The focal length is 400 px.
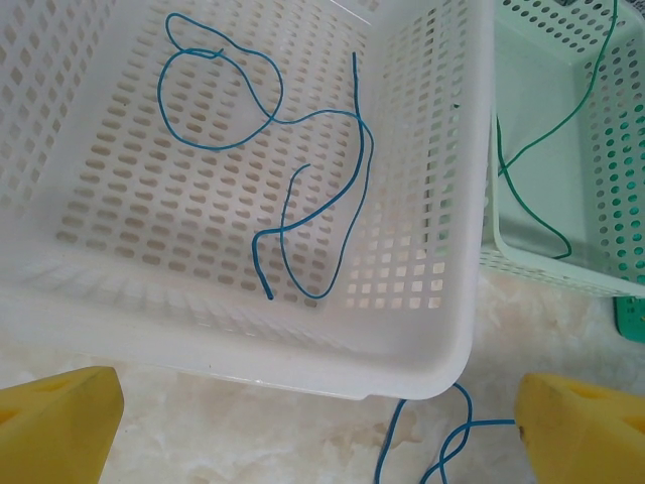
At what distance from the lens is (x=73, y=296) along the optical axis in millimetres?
142

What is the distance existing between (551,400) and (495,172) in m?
0.231

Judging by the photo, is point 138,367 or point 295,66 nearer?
point 138,367

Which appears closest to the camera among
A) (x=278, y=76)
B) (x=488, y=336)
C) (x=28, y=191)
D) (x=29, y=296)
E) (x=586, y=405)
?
(x=586, y=405)

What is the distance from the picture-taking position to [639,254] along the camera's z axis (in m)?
0.407

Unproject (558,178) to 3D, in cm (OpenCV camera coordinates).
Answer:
(28.1, -7.7, 45.4)

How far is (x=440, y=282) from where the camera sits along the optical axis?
0.229 metres

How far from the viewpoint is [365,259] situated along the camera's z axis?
0.282 meters

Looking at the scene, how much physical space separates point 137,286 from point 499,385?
31.6 centimetres

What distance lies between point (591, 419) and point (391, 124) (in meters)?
0.274

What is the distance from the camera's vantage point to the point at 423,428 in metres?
0.313

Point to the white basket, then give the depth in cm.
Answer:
(303, 353), 17.2 cm

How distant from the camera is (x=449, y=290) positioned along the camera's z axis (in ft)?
0.721

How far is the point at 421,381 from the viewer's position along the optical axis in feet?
0.631

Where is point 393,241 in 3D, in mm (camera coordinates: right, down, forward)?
(52, -3, 267)

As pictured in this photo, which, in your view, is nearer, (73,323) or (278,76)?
(73,323)

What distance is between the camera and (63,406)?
0.075 meters

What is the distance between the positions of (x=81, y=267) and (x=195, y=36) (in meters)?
0.181
